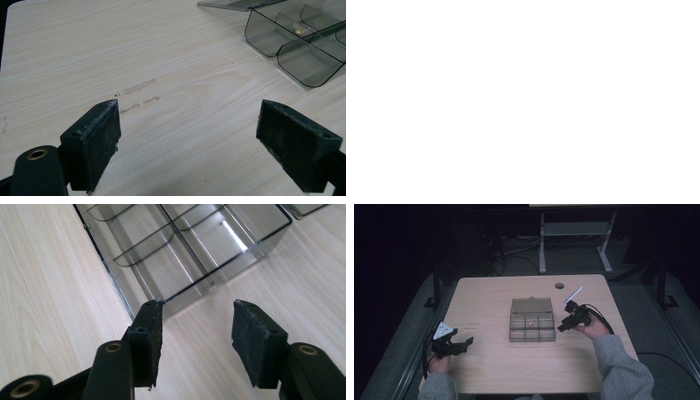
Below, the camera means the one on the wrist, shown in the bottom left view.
What distance is the spot at pixel (121, 321) from the camera at?
Roughly 18.5 cm

What distance is the spot at pixel (127, 360) from the camera at?
Roughly 6.3 cm

What distance is the spot at pixel (313, 217) from the camera at?
Roughly 16.4 cm

What distance is the box wall at (200, 284) from the camera at?
Roughly 13.8 cm

What distance is the spot at pixel (46, 386) from the camera at?
Roughly 5.6 cm

